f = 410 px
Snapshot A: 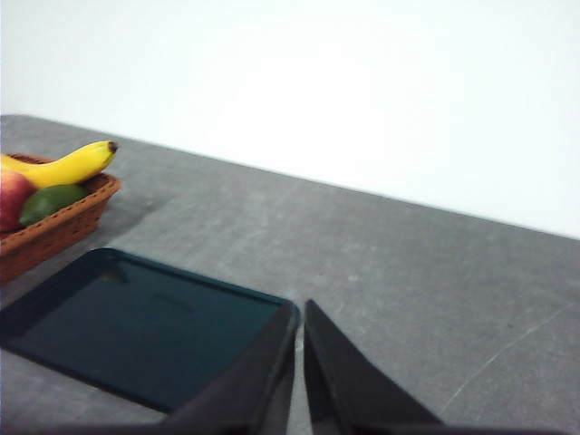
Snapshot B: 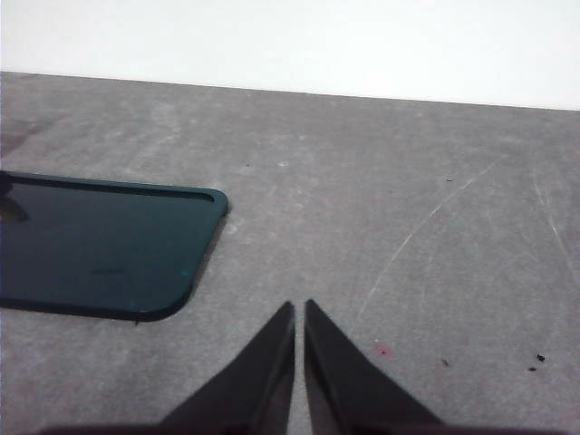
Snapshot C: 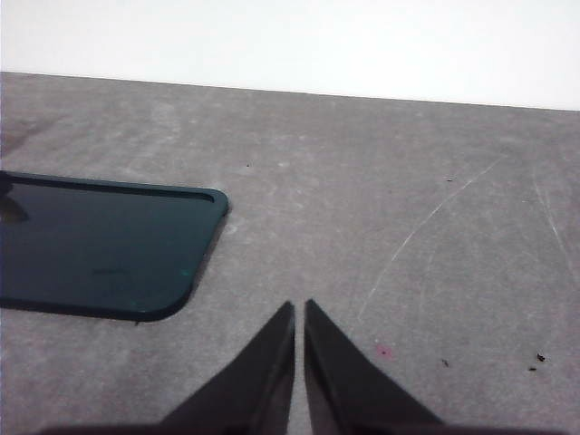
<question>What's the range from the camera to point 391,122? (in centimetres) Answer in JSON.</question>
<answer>{"result_cm": 60.2}</answer>
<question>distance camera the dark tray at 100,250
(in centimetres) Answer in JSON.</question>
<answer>{"result_cm": 31.9}</answer>
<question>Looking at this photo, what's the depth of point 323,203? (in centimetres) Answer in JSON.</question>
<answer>{"result_cm": 40.2}</answer>
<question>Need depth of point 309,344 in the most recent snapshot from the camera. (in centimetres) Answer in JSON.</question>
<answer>{"result_cm": 10.2}</answer>
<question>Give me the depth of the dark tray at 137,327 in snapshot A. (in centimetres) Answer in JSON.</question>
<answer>{"result_cm": 40.0}</answer>
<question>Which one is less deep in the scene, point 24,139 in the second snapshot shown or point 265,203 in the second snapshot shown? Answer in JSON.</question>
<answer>{"result": "point 265,203 in the second snapshot shown"}</answer>
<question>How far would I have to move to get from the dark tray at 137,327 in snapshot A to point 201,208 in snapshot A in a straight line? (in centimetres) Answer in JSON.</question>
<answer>{"result_cm": 26.3}</answer>
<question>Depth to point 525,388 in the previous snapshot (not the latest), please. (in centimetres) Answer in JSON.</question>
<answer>{"result_cm": 23.7}</answer>
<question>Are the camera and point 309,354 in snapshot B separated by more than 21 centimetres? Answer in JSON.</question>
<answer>{"result": false}</answer>
